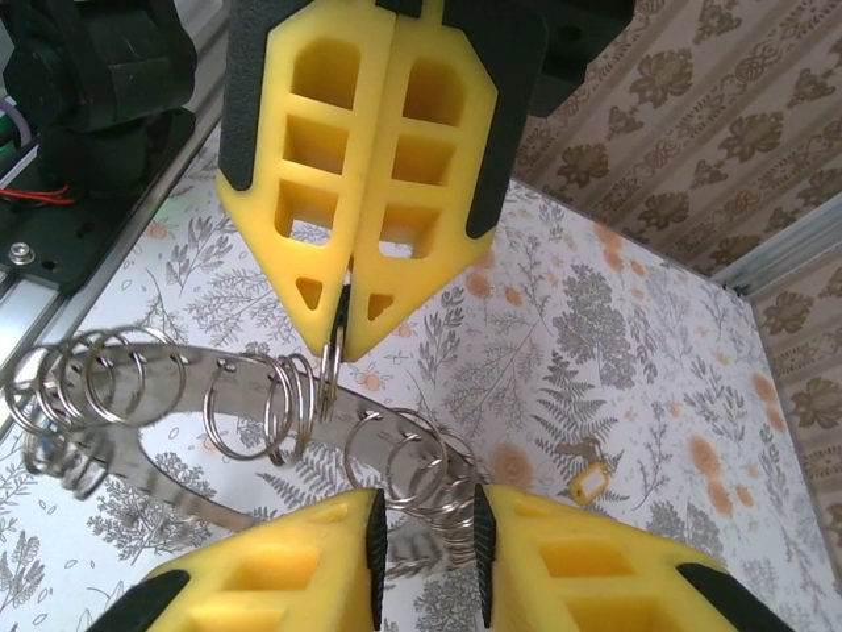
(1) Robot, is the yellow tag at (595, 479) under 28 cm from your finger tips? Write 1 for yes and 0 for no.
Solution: 0
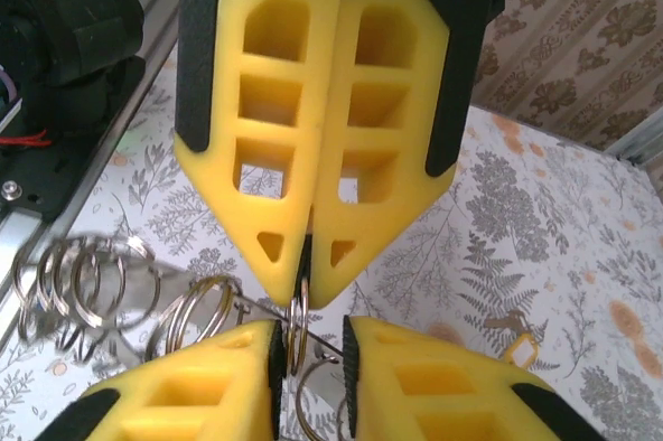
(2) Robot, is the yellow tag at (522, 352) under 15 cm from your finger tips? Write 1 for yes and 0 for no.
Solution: 0
